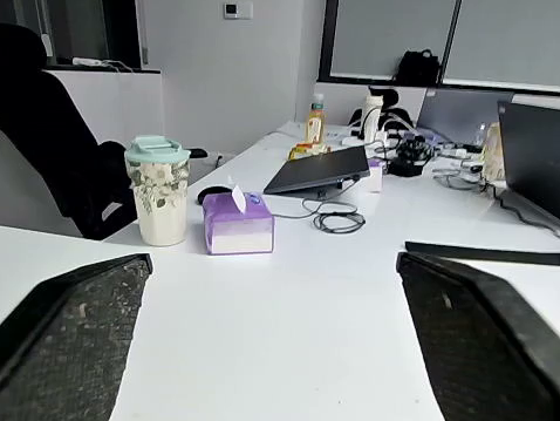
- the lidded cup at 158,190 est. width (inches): 3
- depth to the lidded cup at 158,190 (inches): 19
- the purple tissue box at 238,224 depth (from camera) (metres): 0.51
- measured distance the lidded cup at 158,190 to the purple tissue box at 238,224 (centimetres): 12
